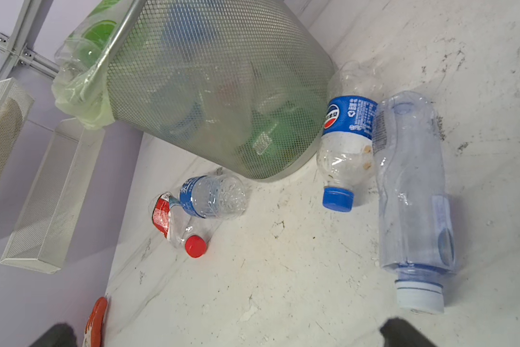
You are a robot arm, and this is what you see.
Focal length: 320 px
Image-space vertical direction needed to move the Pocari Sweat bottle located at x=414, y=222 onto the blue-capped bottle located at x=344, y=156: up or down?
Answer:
Up.
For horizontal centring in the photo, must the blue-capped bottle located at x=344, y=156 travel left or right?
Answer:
Left.
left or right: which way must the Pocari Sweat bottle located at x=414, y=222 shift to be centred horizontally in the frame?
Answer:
Left.
